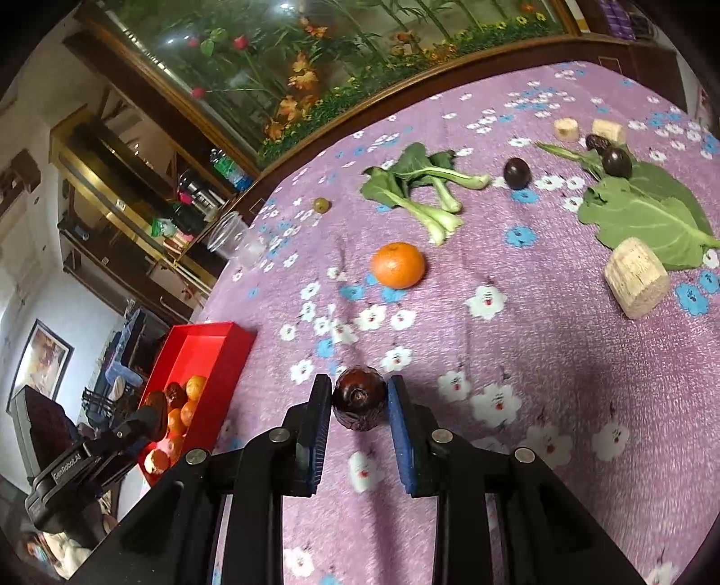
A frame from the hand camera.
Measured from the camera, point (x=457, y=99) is 37.3 centimetres away.
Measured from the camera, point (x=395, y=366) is 17.3 centimetres away.
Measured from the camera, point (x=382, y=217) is 27.8 centimetres away.
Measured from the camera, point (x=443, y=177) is 24.7 centimetres away.
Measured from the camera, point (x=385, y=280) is 19.3 centimetres away.
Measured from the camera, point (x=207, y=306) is 47.5 centimetres away.
